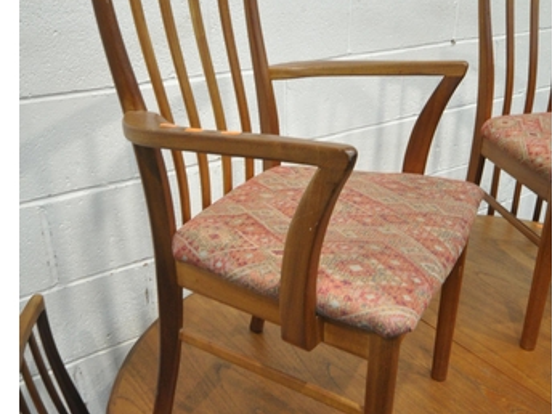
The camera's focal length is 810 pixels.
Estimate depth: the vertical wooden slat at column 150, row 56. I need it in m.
1.3m
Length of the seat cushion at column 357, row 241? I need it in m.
0.4m
